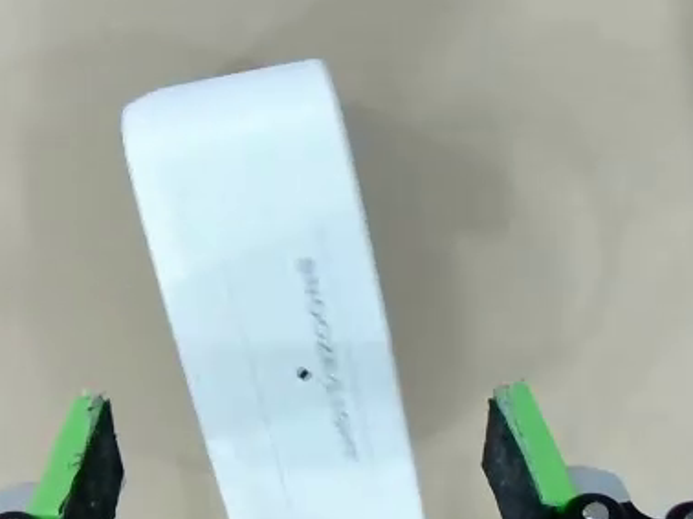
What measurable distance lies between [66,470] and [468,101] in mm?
158

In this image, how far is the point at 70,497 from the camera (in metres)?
0.11

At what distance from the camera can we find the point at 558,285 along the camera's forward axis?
0.22 metres

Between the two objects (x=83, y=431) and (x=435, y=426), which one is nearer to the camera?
(x=83, y=431)

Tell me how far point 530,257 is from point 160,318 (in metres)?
0.12

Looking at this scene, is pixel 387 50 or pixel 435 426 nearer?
pixel 387 50

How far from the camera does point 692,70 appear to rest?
0.21 metres

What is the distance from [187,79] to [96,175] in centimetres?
4.3

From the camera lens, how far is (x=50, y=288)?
20.9 cm

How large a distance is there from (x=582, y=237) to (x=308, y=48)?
110mm

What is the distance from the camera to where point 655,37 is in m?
0.20

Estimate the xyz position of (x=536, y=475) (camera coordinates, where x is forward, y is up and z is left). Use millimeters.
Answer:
(111, -38, -34)

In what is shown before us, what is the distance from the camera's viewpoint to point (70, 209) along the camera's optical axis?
204 millimetres

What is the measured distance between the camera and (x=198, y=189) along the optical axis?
0.445 feet

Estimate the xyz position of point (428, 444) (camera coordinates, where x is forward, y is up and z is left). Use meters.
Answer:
(0.228, -0.065, -0.029)

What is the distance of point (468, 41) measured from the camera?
20.2 cm

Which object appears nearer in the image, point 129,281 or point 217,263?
point 217,263
